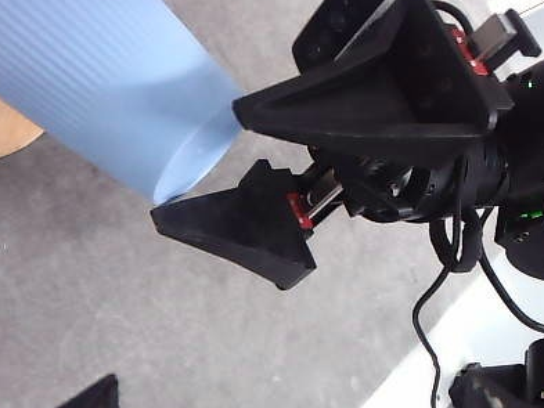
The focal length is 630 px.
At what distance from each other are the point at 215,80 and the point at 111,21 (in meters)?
0.040

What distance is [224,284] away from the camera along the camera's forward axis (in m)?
0.449

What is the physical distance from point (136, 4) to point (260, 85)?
1.047 ft

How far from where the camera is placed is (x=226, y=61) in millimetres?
507

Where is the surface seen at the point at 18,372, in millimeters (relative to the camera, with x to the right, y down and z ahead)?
(-137, 92, 342)

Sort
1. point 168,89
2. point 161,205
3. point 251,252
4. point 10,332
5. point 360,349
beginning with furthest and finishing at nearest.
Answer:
point 360,349, point 10,332, point 251,252, point 161,205, point 168,89

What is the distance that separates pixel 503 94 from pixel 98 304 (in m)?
0.259

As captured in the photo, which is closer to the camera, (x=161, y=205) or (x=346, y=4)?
(x=161, y=205)

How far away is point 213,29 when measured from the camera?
0.507 m

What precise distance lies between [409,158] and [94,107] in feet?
0.360

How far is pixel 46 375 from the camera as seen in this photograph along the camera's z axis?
0.351 m

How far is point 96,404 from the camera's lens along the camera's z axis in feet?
0.360

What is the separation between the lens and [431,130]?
21.9 centimetres

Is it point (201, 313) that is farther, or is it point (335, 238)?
point (335, 238)

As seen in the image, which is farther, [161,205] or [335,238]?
[335,238]

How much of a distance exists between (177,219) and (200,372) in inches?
8.27

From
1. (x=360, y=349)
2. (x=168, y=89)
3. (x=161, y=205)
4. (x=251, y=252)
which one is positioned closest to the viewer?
(x=168, y=89)

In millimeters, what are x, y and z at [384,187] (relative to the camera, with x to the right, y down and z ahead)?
(47, -7, 261)

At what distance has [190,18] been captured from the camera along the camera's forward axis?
0.493 m

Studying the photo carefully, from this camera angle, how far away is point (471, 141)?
0.225 meters

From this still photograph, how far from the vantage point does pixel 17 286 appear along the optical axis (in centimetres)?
35.4

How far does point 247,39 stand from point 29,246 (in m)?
0.258

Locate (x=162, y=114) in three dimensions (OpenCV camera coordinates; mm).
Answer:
(-36, -30, 212)
